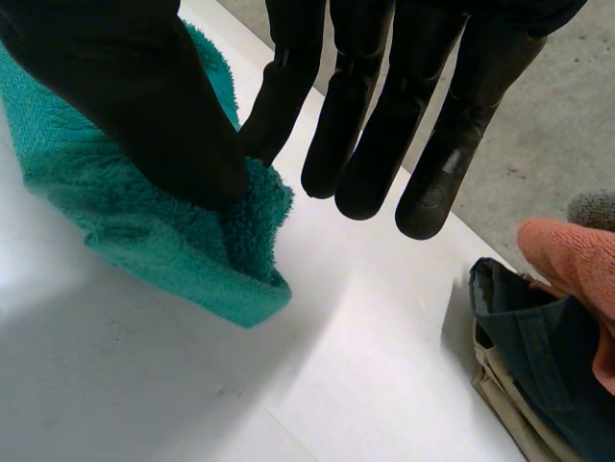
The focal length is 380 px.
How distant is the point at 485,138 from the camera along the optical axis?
579 mm

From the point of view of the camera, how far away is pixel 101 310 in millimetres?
142

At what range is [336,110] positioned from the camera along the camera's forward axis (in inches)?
5.33

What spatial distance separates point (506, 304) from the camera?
0.884 ft

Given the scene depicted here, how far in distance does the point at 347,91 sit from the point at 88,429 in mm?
137

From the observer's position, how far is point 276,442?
0.148 meters

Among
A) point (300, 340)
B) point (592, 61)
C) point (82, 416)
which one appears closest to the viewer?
point (82, 416)

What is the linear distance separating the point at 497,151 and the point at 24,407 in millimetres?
625

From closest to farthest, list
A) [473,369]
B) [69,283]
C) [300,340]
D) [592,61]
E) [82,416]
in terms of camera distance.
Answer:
[82,416], [69,283], [300,340], [473,369], [592,61]

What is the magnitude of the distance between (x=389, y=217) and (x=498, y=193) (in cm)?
28.7

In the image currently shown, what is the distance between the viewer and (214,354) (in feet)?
0.520

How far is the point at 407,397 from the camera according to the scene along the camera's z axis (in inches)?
8.41

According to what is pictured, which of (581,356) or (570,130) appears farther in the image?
(570,130)

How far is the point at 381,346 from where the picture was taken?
0.763 feet

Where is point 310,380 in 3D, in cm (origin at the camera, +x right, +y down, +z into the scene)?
(0.3, 7.3, 18.0)

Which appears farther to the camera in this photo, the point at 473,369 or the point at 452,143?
the point at 473,369

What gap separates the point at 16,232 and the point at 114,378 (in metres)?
0.069

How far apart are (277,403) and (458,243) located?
41.4cm

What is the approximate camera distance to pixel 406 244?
1.243 feet

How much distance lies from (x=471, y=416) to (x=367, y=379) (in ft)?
0.285

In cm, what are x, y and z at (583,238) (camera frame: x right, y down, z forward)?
(17.6, 0.6, 23.6)

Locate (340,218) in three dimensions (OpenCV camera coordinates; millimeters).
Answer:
(31, -8, 327)

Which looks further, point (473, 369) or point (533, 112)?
point (533, 112)
